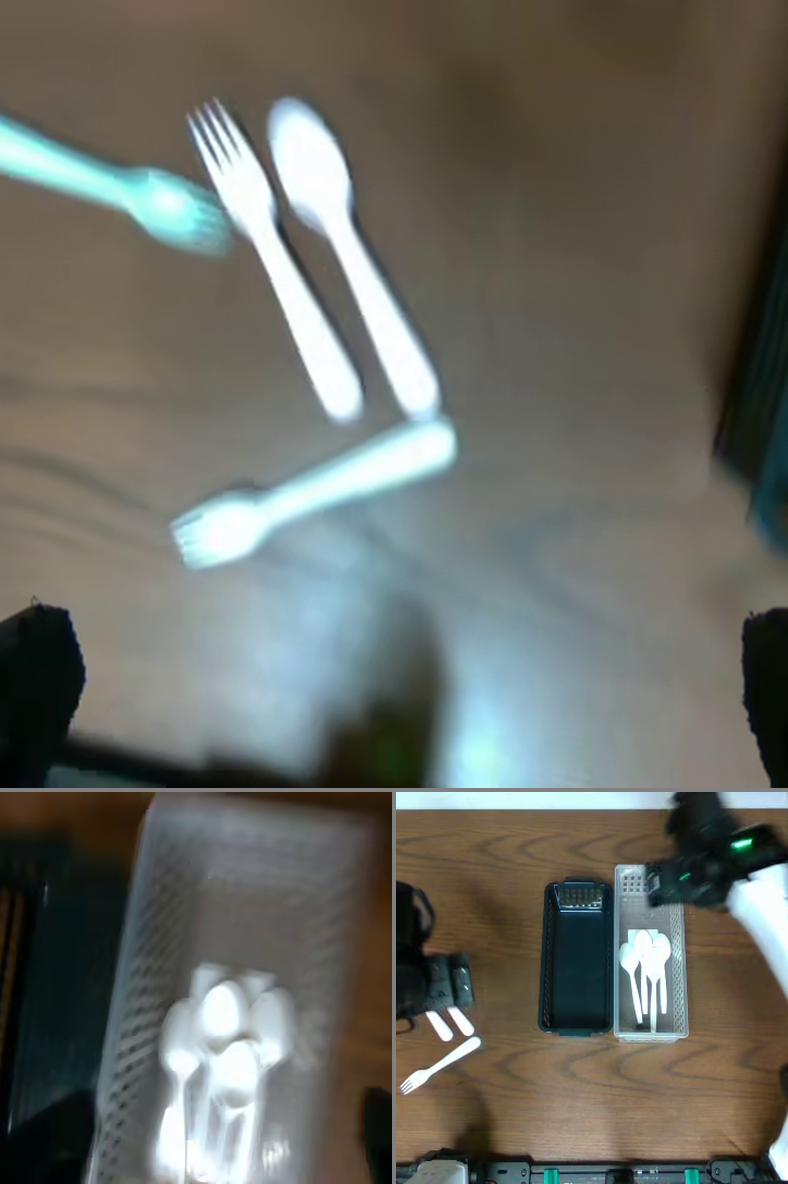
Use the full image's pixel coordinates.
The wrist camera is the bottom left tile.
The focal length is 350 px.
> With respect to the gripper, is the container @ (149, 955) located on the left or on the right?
left
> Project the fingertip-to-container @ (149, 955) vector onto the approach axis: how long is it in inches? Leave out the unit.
7.0
